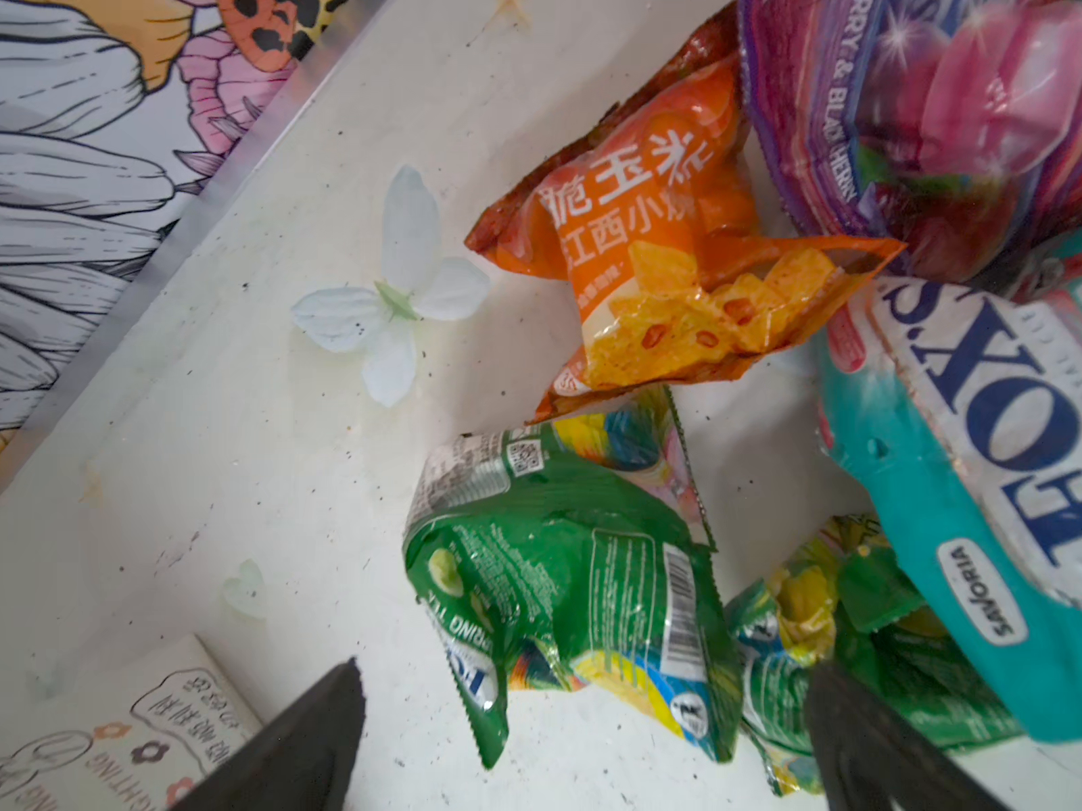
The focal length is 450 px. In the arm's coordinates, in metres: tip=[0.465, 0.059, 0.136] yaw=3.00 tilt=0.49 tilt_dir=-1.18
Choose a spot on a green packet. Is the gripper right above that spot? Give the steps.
Green packet: at (565, 582)
Going straight down, the gripper lands at: (618, 602)
Error right in the image ≈ -0.021 m
Error up in the image ≈ -0.001 m
Image right, in the arm's axes = (cos(yaw), sin(yaw)) = (cos(3.00), sin(3.00)) = (-0.990, 0.141)
Image up, in the arm's axes = (-sin(yaw), cos(yaw)) = (-0.141, -0.990)
Move = error right * image right + error up * image up = -0.021 * (-0.990, 0.141) + (-0.001) * (-0.141, -0.990) = (0.021, -0.002) m
New position = tip + move = (0.465, 0.059) + (0.021, -0.002) = (0.486, 0.057) m
Length of the move = sqrt(0.021^2 + (-0.002)^2) = 0.021 m
Lined up (within 0.02 m)? 0.021 >= 0.02, so no
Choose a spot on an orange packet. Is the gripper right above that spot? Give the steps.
Orange packet: at (650, 251)
Going straight down, the gripper lands at: (618, 602)
Error right in the image ≈ 0.009 m
Error up in the image ≈ 0.097 m
Image right, in the arm's axes = (cos(yaw), sin(yaw)) = (cos(3.00), sin(3.00)) = (-0.990, 0.141)
Image up, in the arm's axes = (-sin(yaw), cos(yaw)) = (-0.141, -0.990)
Move = error right * image right + error up * image up = 0.009 * (-0.990, 0.141) + 0.097 * (-0.141, -0.990) = (-0.023, -0.095) m
New position = tip + move = (0.465, 0.059) + (-0.023, -0.095) = (0.442, -0.036) m
Length of the move = sqrt((-0.023)^2 + (-0.095)^2) = 0.098 m
Lined up (within 0.02 m)? 0.098 >= 0.02, so no
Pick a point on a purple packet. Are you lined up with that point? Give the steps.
Purple packet: at (968, 106)
Going straight down, the gripper lands at: (618, 602)
Error right in the image ≈ 0.090 m
Error up in the image ≈ 0.127 m
Image right, in the arm's axes = (cos(yaw), sin(yaw)) = (cos(3.00), sin(3.00)) = (-0.990, 0.141)
Image up, in the arm's axes = (-sin(yaw), cos(yaw)) = (-0.141, -0.990)
Move = error right * image right + error up * image up = 0.090 * (-0.990, 0.141) + 0.127 * (-0.141, -0.990) = (-0.107, -0.113) m
New position = tip + move = (0.465, 0.059) + (-0.107, -0.113) = (0.358, -0.054) m
Length of the move = sqrt((-0.107)^2 + (-0.113)^2) = 0.156 m
Lined up (within 0.02 m)? 0.156 >= 0.02, so no
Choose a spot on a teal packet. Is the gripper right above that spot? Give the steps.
Teal packet: at (1001, 478)
Going straight down, the gripper lands at: (618, 602)
Error right in the image ≈ 0.093 m
Error up in the image ≈ 0.039 m
Image right, in the arm's axes = (cos(yaw), sin(yaw)) = (cos(3.00), sin(3.00)) = (-0.990, 0.141)
Image up, in the arm's axes = (-sin(yaw), cos(yaw)) = (-0.141, -0.990)
Move = error right * image right + error up * image up = 0.093 * (-0.990, 0.141) + 0.039 * (-0.141, -0.990) = (-0.098, -0.025) m
New position = tip + move = (0.465, 0.059) + (-0.098, -0.025) = (0.367, 0.034) m
Length of the move = sqrt((-0.098)^2 + (-0.025)^2) = 0.101 m
Lined up (within 0.02 m)? 0.101 >= 0.02, so no
